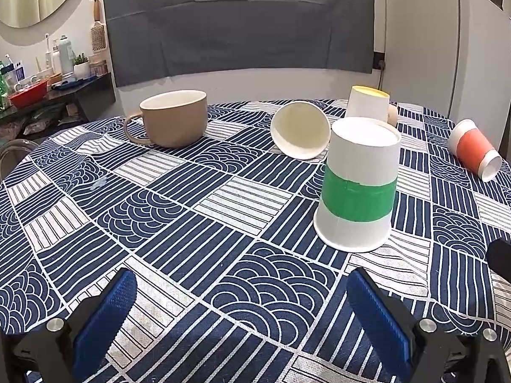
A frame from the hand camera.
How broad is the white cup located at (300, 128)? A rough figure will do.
3 inches
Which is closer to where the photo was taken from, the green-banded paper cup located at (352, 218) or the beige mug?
the green-banded paper cup
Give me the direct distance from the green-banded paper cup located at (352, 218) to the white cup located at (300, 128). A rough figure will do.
7 inches
